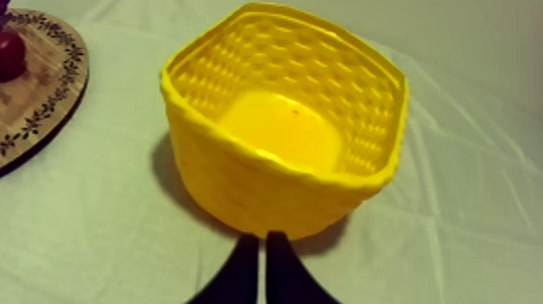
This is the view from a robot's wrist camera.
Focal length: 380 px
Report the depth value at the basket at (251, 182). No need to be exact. The camera depth at the basket at (251, 182) is 0.24 meters.
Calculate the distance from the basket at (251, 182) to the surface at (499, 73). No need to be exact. A straight line from the basket at (251, 182) to the surface at (499, 73) would be 0.62 meters long.
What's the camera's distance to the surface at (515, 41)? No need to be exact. The camera depth at the surface at (515, 41) is 0.59 meters.
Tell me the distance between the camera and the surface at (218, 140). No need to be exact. The distance between the camera and the surface at (218, 140) comes out to 0.23 meters.
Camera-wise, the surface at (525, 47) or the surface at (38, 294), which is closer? For the surface at (525, 47) versus the surface at (38, 294), closer to the camera is the surface at (38, 294).
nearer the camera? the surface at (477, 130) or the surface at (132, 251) The surface at (477, 130) and the surface at (132, 251) differ in depth, and the closer of them is the surface at (132, 251).
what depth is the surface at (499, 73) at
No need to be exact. Relative to the camera, the surface at (499, 73) sits at a depth of 0.63 meters.
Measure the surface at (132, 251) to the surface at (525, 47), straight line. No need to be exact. The distance of the surface at (132, 251) from the surface at (525, 47) is about 0.73 meters.
